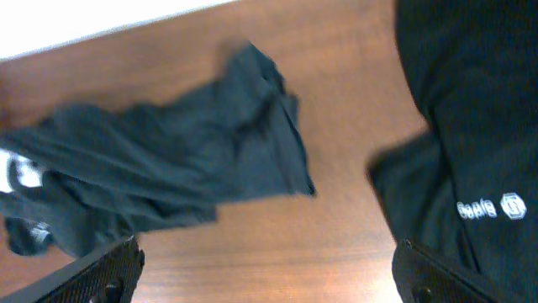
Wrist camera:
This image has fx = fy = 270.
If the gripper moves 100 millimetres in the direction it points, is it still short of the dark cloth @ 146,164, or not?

Yep

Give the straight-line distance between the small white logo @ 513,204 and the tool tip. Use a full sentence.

The gap from the gripper tips to the small white logo @ 513,204 is around 37.0 centimetres.

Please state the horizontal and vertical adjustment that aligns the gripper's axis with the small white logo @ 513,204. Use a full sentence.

The alignment correction needed for the small white logo @ 513,204 in the end effector's frame is 29.1 centimetres right and 12.0 centimetres down.

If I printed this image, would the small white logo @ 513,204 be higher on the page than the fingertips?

Yep.

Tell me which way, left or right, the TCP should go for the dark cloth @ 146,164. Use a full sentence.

To center on the dark cloth @ 146,164, the arm must translate left.

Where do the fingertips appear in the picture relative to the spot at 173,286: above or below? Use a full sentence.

In the picture, the fingertips are above the spot at 173,286.

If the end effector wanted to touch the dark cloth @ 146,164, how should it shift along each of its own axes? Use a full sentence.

Using the gripper's own axes, the move from the fingertips to the dark cloth @ 146,164 is 17.2 centimetres left, 10.7 centimetres down and 27.1 centimetres forward.

